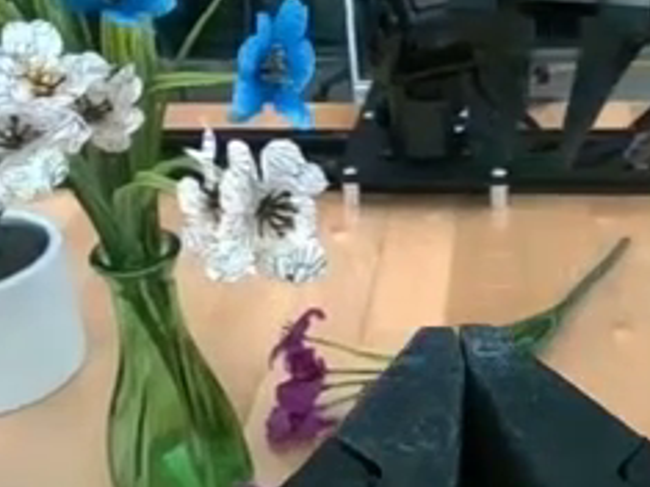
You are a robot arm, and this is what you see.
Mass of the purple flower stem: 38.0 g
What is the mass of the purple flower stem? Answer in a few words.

38.0 g

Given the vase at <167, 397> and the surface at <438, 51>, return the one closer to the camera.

The vase at <167, 397>

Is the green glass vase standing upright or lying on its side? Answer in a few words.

Standing upright

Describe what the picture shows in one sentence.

A dark gripper holds a stem of purple flowers over a light wooden table, beside a green glass vase of white and blue flowers and a white pot.

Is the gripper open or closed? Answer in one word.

Closed

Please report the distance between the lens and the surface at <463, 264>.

58.3 centimeters

